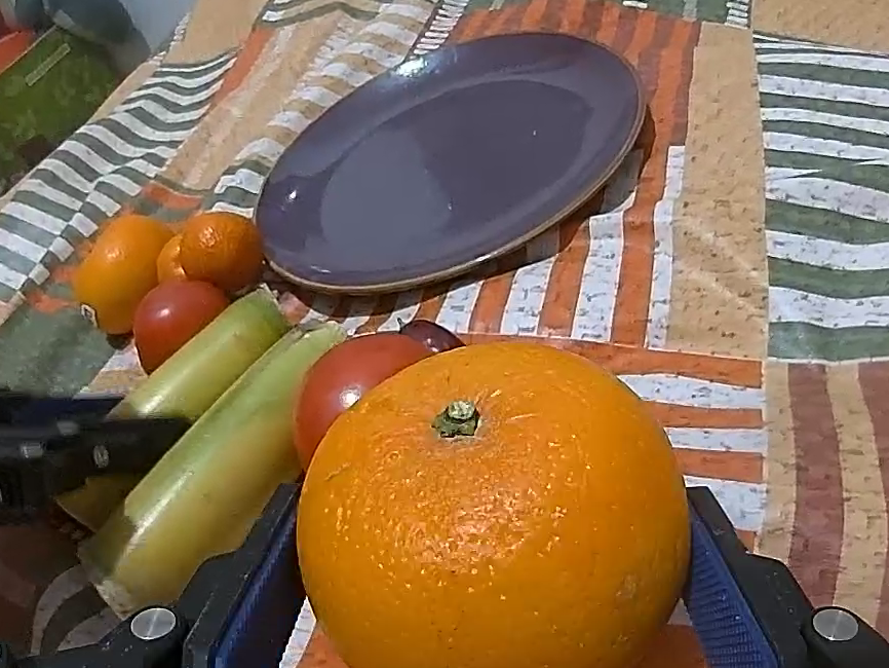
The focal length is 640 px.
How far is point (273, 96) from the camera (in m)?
0.416
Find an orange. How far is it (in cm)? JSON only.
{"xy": [493, 521], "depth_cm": 8.4}
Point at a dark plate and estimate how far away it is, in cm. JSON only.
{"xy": [458, 154], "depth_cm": 29.5}
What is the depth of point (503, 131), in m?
0.294
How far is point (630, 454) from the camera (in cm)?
9.4
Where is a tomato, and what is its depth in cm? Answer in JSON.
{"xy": [366, 359], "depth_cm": 16.7}
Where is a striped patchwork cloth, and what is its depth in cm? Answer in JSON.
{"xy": [852, 270], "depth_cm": 19.7}
